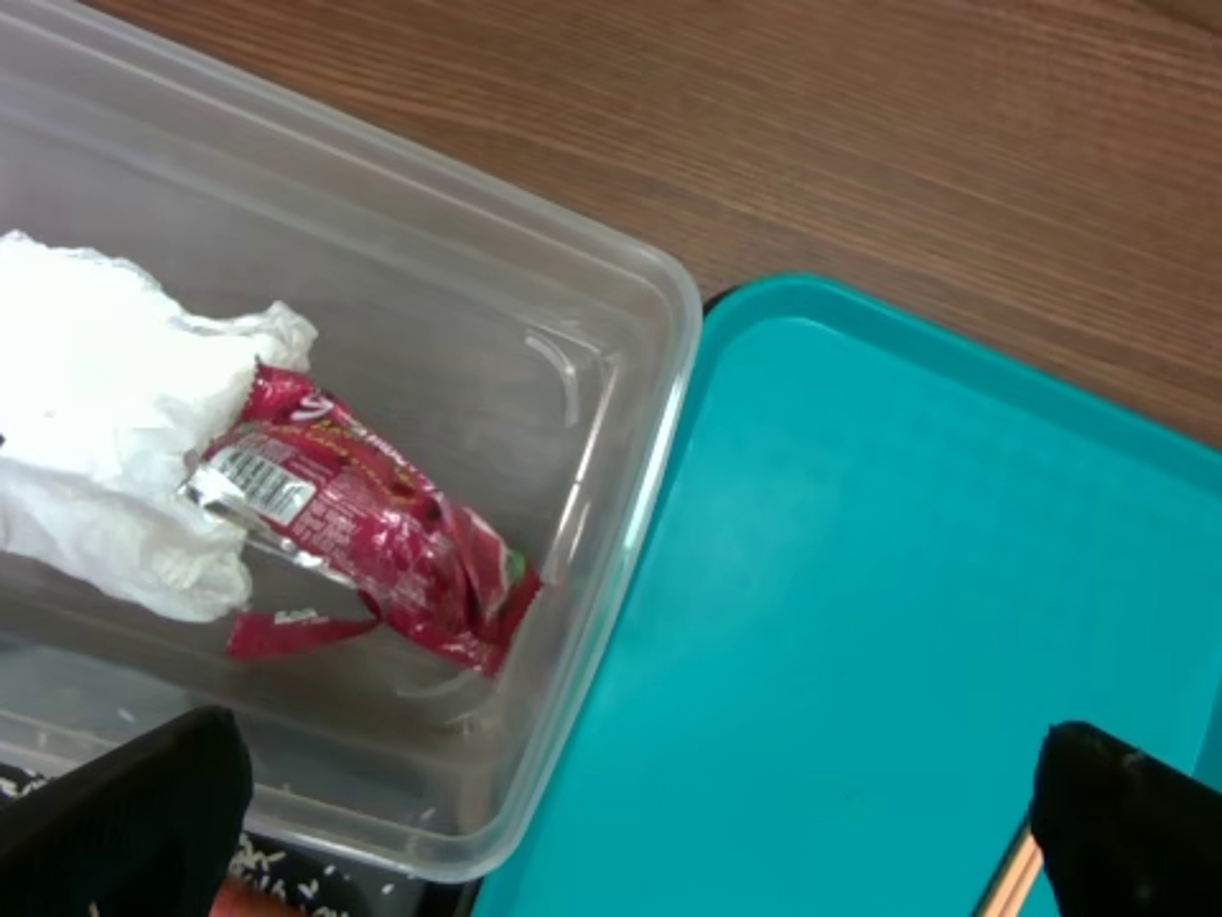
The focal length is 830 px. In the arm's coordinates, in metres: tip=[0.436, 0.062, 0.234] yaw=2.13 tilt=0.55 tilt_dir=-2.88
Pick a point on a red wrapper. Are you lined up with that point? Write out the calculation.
Red wrapper: at (299, 469)
Going straight down, the gripper lands at: (535, 586)
Gap right in the image ≈ -0.075 m
Gap up in the image ≈ 0.040 m
Image right, in the arm's axes = (cos(yaw), sin(yaw)) = (cos(2.13), sin(2.13)) = (-0.531, 0.848)
Image up, in the arm's axes = (-sin(yaw), cos(yaw)) = (-0.848, -0.531)
Move = gap right × image right + gap up × image up = -0.075 × (-0.531, 0.848) + 0.040 × (-0.848, -0.531) = (0.006, -0.085) m
New position = tip + move = (0.436, 0.062) + (0.006, -0.085) = (0.442, -0.023) m
Length of the move = √(0.006² + (-0.085)²) = 0.085 m
Lined up (within 0.02 m)? 0.085 ≥ 0.02, so no
